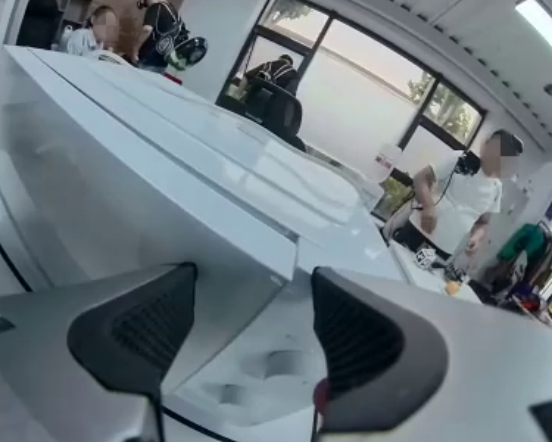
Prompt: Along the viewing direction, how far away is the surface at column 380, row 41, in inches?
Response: About 87.4 inches.

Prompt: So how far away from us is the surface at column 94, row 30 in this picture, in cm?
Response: About 82.6 centimetres.

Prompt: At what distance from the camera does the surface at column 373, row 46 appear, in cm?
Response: About 228.7 centimetres.

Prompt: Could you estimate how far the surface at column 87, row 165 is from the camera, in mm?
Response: About 72 millimetres.

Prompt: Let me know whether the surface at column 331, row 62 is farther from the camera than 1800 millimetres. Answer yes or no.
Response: Yes.

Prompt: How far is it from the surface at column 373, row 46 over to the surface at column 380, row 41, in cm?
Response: About 11.9 centimetres.

